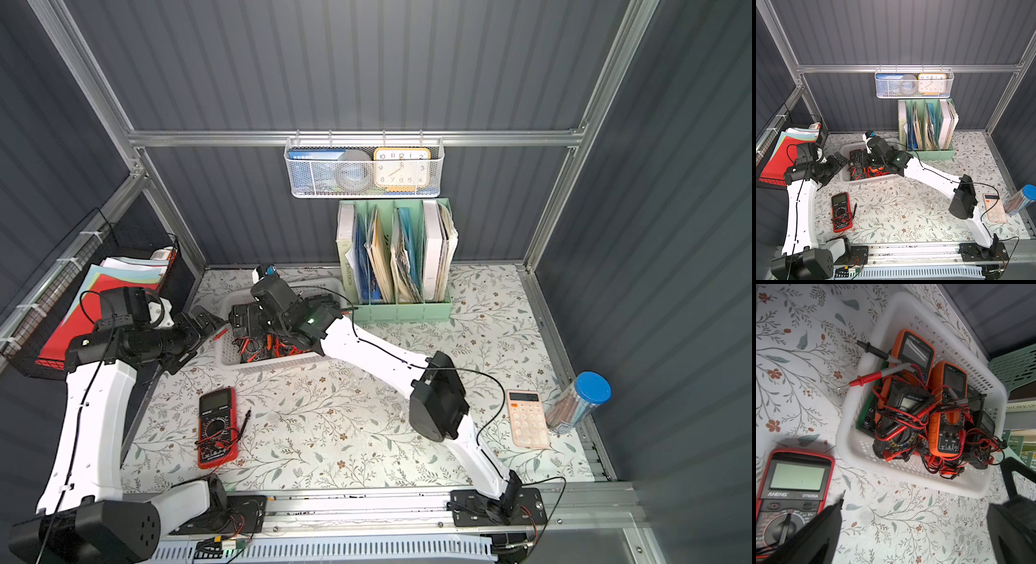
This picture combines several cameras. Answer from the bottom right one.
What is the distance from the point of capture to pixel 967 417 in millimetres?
309

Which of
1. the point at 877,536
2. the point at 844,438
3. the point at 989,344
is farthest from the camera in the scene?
the point at 989,344

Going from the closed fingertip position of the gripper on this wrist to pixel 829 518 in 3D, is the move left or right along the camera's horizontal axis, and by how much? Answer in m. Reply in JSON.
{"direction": "left", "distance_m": 0.047}

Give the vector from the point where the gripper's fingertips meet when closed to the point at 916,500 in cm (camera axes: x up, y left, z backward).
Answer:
(-12.4, -4.3, -28.5)

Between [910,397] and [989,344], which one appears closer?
[910,397]

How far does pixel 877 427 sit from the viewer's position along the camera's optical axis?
0.846 feet

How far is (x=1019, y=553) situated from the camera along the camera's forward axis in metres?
0.064

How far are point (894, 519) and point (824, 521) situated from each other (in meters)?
0.308

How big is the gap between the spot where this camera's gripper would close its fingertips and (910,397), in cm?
15.6

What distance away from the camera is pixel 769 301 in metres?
0.261

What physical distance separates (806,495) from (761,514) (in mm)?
53

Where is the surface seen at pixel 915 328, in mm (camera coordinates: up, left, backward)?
(165, -38, -285)

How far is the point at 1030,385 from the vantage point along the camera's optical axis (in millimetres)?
347

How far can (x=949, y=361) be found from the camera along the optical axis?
330 millimetres

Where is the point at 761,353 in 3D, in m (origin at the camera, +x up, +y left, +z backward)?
(0.100, 0.201, -0.257)

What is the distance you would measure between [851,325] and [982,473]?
0.411 m

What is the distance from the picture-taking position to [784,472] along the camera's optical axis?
0.794 ft

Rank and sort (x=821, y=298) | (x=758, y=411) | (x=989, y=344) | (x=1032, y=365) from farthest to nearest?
(x=989, y=344), (x=1032, y=365), (x=821, y=298), (x=758, y=411)

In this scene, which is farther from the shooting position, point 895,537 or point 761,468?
point 895,537

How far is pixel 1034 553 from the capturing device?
0.181ft

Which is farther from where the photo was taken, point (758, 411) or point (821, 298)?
point (821, 298)

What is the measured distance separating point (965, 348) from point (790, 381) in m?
0.321

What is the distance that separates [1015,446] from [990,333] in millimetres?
346

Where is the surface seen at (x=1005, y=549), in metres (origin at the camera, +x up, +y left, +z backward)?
(-0.060, -0.056, -0.074)

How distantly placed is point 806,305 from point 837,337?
0.062 metres

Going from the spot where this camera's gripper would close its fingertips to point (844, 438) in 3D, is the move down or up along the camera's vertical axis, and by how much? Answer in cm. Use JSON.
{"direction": "up", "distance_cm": 3.3}

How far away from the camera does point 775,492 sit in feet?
0.779
